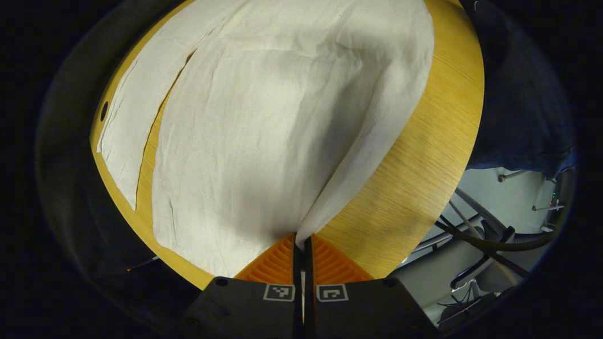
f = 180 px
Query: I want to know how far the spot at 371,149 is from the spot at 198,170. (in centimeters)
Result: 16.0 cm
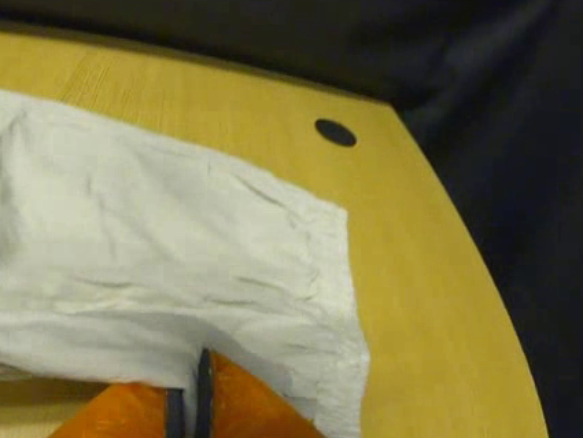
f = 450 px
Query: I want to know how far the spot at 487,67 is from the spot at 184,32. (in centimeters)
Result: 45.6 cm
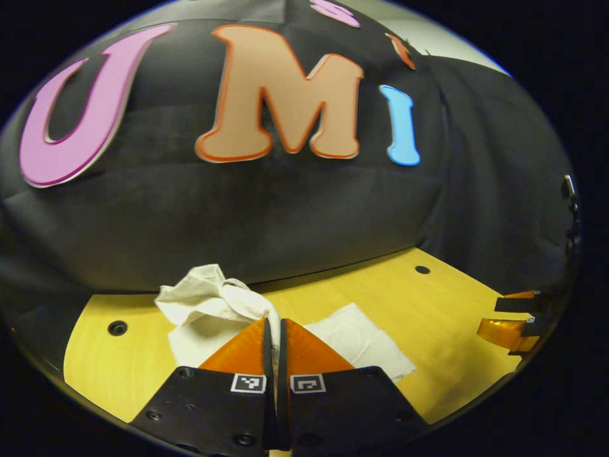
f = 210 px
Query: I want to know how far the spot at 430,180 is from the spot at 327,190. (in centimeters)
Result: 34.4 cm
